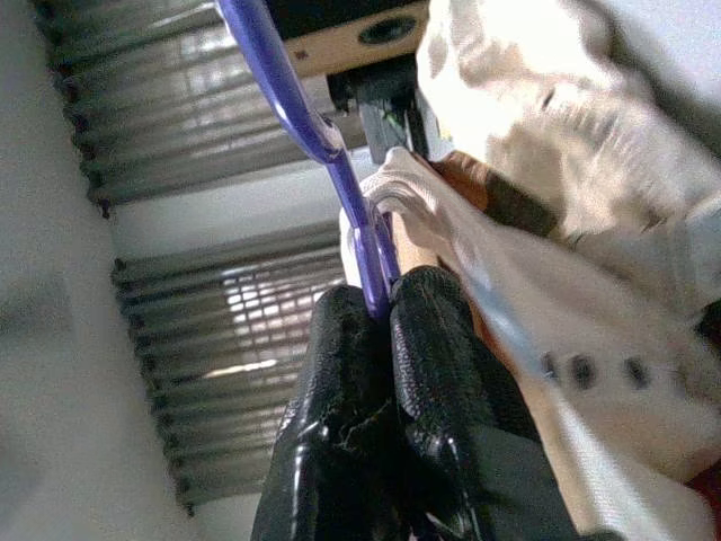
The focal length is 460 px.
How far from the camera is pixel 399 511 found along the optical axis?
0.061 meters

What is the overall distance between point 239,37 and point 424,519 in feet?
0.221

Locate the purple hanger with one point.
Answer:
(295, 106)

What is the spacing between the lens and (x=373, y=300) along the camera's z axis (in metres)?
0.082

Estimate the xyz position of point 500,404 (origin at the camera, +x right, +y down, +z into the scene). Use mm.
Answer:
(19, 18, 61)

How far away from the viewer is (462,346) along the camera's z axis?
0.219 feet

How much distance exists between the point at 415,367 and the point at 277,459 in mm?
22

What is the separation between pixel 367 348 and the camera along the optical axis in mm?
73

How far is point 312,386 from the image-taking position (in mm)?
65

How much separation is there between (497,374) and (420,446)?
0.015 metres

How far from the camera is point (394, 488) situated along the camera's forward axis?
61 millimetres

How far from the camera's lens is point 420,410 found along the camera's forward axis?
60 mm

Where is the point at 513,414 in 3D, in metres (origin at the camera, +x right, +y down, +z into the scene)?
(0.020, 0.020, 0.061)

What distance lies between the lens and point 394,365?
71mm

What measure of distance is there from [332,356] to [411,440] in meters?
0.017
